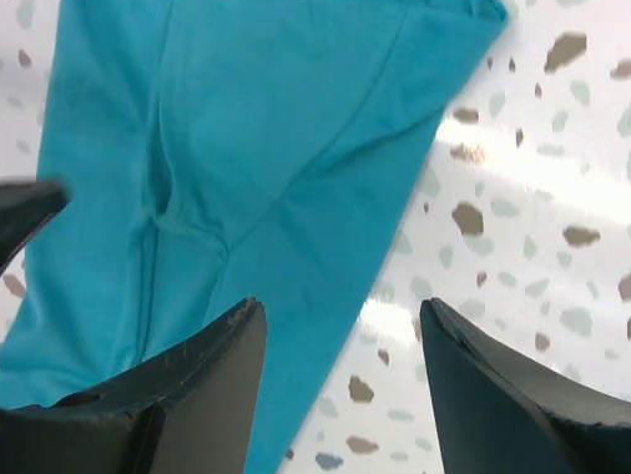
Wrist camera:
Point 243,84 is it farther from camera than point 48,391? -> no
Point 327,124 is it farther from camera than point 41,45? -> no
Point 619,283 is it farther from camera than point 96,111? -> no
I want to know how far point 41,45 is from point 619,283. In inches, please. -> approximately 15.0 inches
